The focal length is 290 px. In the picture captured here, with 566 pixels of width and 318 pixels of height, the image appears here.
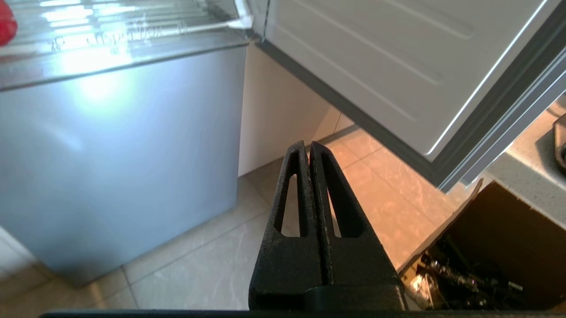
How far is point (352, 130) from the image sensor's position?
160.9 centimetres

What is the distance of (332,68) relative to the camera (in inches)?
16.30
